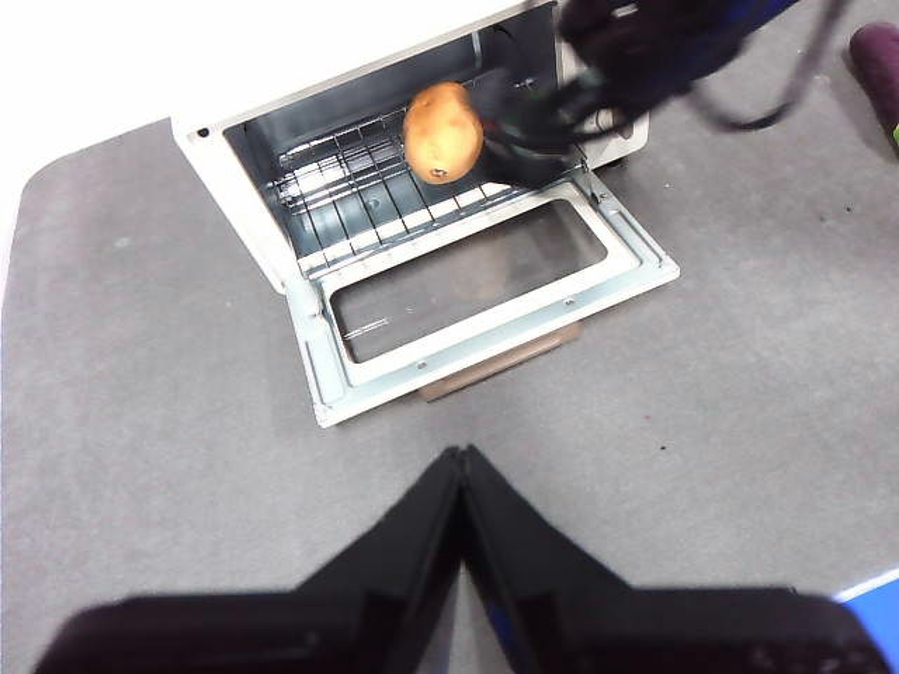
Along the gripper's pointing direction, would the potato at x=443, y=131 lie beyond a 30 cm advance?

yes

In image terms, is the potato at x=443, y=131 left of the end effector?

yes

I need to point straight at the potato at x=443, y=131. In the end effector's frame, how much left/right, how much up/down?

left 1.4 cm and up 4.9 cm

